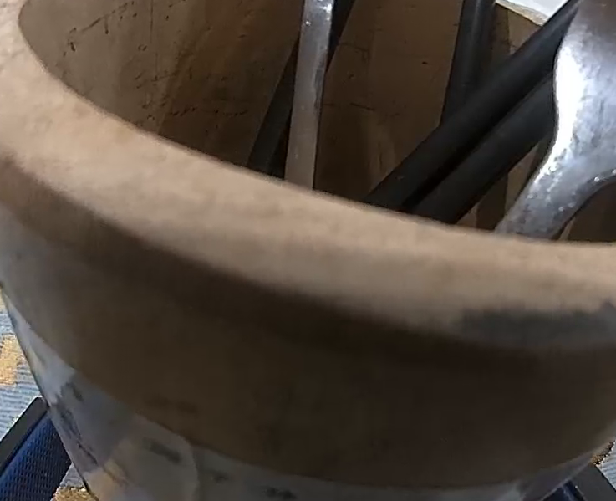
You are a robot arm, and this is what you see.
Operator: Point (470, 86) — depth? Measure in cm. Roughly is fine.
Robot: 8
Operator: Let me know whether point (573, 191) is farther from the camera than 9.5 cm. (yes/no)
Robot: no
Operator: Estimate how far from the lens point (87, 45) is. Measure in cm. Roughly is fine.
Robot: 6
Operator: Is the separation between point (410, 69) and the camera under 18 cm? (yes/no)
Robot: yes
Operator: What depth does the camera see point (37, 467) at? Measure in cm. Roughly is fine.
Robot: 8
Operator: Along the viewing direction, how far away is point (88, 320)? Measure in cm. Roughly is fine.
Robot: 3
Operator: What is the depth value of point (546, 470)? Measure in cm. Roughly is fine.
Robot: 4
